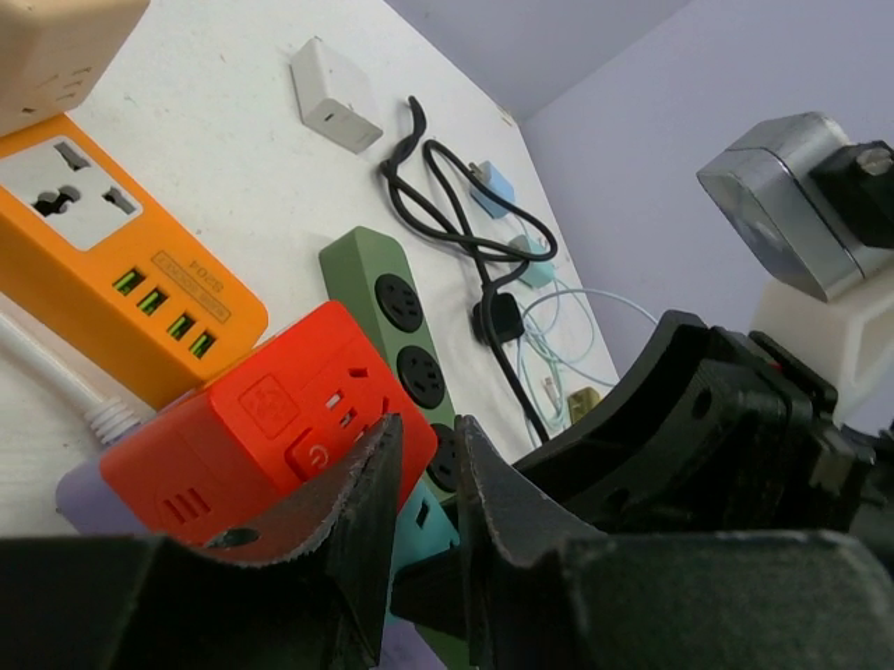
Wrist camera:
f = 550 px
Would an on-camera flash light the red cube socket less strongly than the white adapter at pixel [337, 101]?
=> no
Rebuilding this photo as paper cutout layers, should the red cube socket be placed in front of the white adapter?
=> yes
